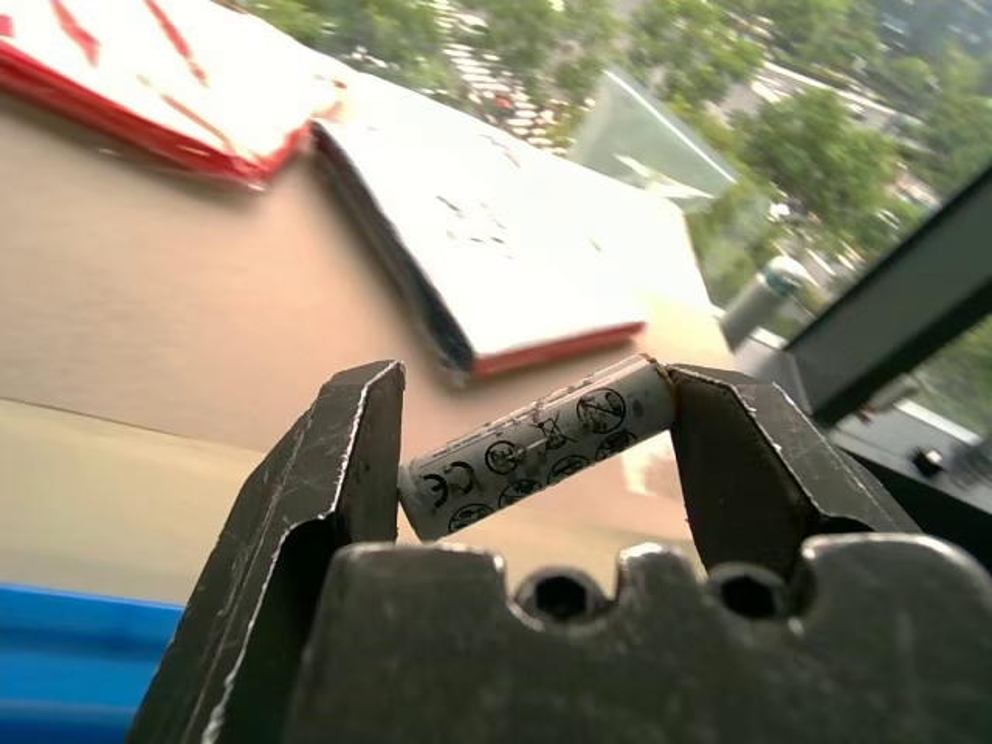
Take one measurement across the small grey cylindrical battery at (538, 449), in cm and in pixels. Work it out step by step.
Real size ≈ 1.4 cm
Edges: (519, 409), (555, 483)
Apparent size = sqrt((555 - 519)^2 + (483 - 409)^2) = 82 px
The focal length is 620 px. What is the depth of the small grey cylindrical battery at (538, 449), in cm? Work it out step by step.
Depth = focal length * real size / apparent size = 620 * 1.4 / 82 = 10.6 cm
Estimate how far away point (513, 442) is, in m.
0.102
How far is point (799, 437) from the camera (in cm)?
7.2
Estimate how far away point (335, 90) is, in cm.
44.6
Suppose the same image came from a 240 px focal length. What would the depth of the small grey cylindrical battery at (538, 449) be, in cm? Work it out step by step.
Depth = focal length * real size / apparent size = 240 * 1.4 / 82 = 4.1 cm
